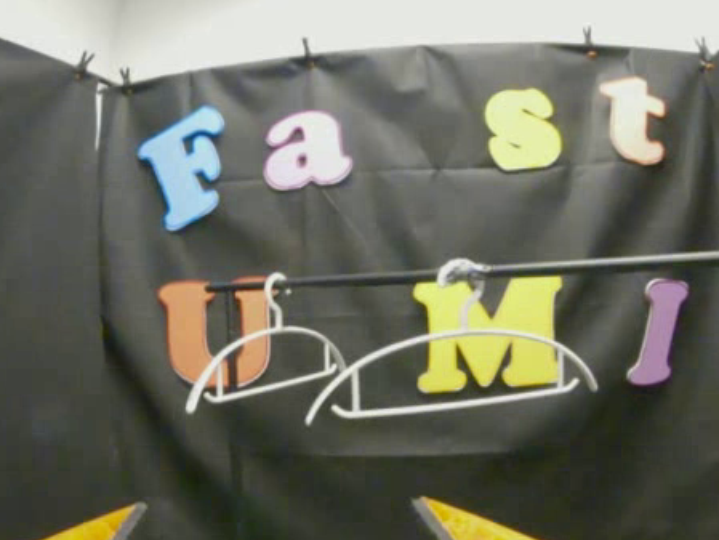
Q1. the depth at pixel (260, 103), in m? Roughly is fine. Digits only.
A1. 1.26

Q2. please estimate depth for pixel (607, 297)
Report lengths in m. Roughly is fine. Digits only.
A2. 1.10

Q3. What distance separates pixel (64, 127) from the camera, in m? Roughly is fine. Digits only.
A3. 1.11

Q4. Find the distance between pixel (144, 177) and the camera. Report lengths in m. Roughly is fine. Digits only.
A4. 1.25

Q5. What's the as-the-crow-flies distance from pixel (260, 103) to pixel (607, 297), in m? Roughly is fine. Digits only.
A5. 1.02

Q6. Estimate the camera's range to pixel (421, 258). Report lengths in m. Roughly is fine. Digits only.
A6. 1.15

